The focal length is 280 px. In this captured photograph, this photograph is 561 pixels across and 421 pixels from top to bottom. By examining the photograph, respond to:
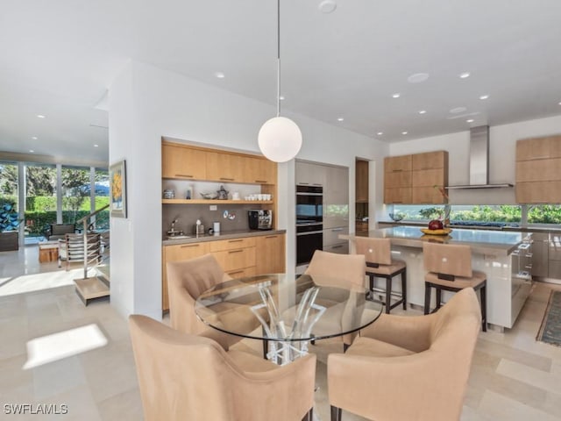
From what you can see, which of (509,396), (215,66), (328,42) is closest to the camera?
(509,396)

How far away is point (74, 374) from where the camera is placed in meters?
2.26

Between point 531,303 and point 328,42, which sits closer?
point 328,42

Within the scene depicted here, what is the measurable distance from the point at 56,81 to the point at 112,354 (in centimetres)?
348

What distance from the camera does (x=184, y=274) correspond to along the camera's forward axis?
2.32 meters

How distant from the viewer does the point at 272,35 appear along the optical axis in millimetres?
2619

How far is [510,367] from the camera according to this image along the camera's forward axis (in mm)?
2301

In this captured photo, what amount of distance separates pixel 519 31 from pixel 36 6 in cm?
410

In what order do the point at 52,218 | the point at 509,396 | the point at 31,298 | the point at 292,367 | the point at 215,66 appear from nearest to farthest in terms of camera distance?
the point at 292,367 → the point at 509,396 → the point at 215,66 → the point at 31,298 → the point at 52,218

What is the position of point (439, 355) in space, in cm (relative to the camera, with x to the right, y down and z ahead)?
(68, 62, 122)

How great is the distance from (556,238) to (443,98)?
3124 mm

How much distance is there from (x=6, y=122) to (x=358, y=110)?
6552 millimetres

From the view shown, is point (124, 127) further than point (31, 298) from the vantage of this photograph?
No

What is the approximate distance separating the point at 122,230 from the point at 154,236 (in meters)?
0.53

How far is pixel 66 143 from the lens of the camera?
710 centimetres

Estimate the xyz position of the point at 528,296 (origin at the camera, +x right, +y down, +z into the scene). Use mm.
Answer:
(3543, 1235, 4047)

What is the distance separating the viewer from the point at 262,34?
2600mm

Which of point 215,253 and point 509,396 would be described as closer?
point 509,396

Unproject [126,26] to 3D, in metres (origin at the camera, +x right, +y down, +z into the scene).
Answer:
(-1.36, -1.62, 2.50)

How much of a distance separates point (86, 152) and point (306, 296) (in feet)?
28.6

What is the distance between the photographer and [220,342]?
1.82 meters

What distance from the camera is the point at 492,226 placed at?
5.56 metres

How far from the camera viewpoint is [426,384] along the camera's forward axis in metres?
1.23
